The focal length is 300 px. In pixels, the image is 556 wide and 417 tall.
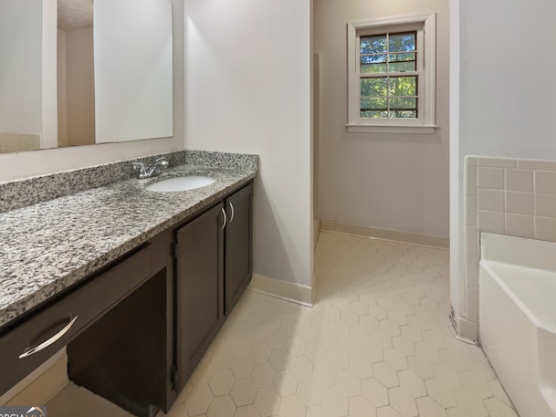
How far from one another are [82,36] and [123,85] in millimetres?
316

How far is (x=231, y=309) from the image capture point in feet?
5.71

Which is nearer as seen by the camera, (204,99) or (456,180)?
(456,180)

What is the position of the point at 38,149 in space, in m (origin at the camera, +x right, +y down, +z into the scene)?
(-0.97, -0.24, 1.21)

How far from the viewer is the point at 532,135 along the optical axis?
1.47 meters

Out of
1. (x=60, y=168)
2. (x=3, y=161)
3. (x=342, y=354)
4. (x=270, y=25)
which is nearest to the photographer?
(x=3, y=161)

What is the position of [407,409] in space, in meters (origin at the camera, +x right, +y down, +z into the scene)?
(0.54, 0.83, 1.25)

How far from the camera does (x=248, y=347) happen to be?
63.4 inches

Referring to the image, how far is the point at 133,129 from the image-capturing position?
5.64 feet

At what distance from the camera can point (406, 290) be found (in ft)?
7.11

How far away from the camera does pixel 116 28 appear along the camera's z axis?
1.56 metres

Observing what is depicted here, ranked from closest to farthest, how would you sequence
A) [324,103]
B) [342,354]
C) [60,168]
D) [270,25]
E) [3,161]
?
[3,161]
[60,168]
[342,354]
[270,25]
[324,103]

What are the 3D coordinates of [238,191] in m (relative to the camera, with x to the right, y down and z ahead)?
(-0.23, -0.10, 1.73)

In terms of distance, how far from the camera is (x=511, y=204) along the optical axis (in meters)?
1.51

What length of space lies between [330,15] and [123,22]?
81.7 inches

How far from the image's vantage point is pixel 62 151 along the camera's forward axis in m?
1.30

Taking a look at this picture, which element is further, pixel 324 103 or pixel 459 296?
pixel 324 103

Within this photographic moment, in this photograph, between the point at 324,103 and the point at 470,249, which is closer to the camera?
the point at 470,249

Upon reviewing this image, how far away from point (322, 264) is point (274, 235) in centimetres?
75

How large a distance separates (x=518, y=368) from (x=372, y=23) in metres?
2.83

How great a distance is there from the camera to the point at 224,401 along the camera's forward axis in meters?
1.28

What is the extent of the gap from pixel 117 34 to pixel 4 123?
0.80 meters

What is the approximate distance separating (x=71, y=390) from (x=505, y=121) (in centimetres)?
237
